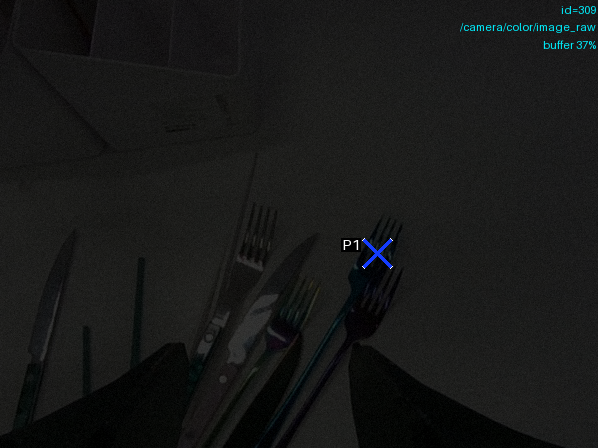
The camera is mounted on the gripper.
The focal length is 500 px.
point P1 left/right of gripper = right
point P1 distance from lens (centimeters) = 37
